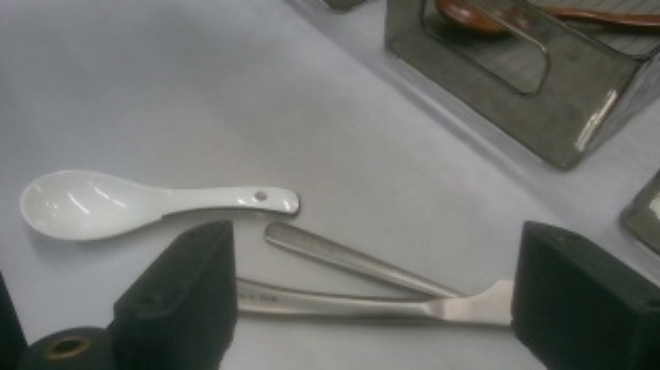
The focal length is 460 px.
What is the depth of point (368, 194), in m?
0.247
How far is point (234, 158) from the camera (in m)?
0.262
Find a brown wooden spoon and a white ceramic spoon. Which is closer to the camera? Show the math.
Brown wooden spoon: at (635, 24), depth: about 31.3 cm
White ceramic spoon: at (83, 204), depth: about 22.8 cm
Compare the depths: 22.8 < 31.3
Answer: white ceramic spoon
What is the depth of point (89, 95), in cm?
29.2
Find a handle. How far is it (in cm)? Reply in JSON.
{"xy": [299, 240], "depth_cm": 22.9}
